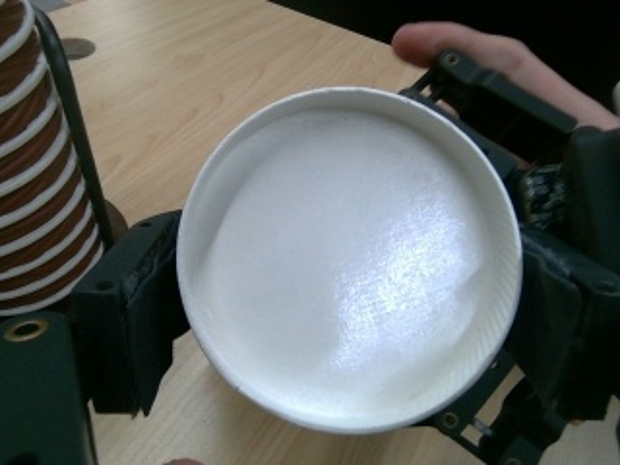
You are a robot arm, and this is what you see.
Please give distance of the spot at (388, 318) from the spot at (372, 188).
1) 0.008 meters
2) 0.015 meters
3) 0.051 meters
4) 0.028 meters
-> 4) 0.028 meters
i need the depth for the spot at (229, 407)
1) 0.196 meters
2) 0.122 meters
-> 1) 0.196 meters
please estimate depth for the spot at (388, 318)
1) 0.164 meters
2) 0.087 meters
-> 2) 0.087 meters
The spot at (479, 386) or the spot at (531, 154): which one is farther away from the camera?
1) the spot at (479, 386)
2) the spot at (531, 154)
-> 2) the spot at (531, 154)
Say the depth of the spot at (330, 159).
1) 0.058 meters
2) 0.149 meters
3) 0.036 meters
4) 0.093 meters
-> 4) 0.093 meters
